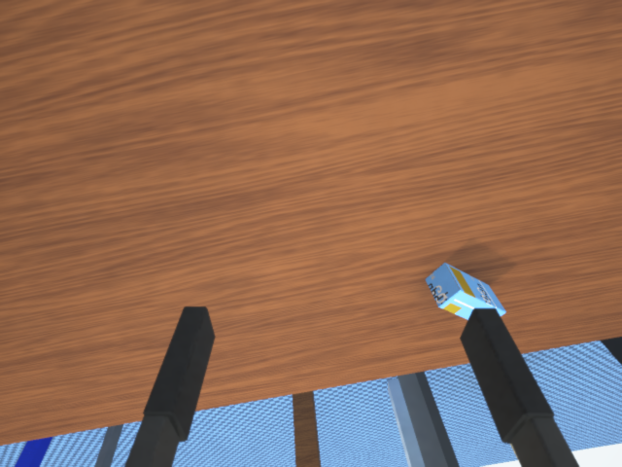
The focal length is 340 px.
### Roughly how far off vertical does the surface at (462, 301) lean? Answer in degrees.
90

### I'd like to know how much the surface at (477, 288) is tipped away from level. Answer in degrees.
90

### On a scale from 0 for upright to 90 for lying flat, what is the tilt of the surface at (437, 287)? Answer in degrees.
0

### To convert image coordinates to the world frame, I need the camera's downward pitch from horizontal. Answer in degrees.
50

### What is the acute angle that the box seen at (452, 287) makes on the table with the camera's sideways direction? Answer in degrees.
34

